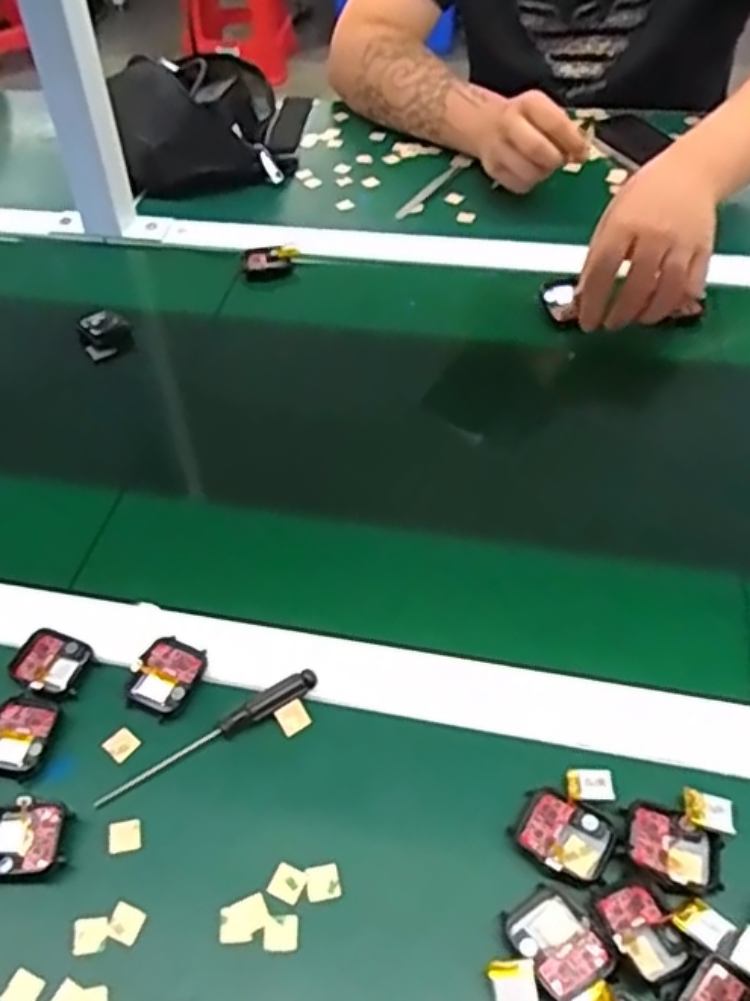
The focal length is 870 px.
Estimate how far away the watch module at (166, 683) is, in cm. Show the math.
Edge pixels: (183, 642), (149, 712)
Actual size across the view ≈ 4.5 cm
Size in pixels = √((183 - 149)² + (712 - 642)²) = 78 px
Depth = focal length × actual size / size in pixels = 870 × 4.5 / 78 = 50.2 cm
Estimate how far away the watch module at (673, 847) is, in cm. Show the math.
Edge pixels: (624, 846), (722, 846)
Actual size across the view ≈ 4.7 cm
Size in pixels = 722 - 624 = 98 px
Depth = focal length × actual size / size in pixels = 870 × 4.7 / 98 = 41.7 cm
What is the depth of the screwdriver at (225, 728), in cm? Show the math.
Edge pixels: (93, 803), (315, 675)
Actual size across the view ≈ 14.0 cm
Size in pixels = √((315 - 93)² + (803 - 675)²) = 256 px
Depth = focal length × actual size / size in pixels = 870 × 14.0 / 256 = 47.6 cm
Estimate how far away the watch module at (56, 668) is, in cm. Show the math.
Edge pixels: (20, 647), (80, 679)
Actual size across the view ≈ 4.0 cm
Size in pixels = √((80 - 20)² + (679 - 647)²) = 68 px
Depth = focal length × actual size / size in pixels = 870 × 4.0 / 68 = 51.2 cm
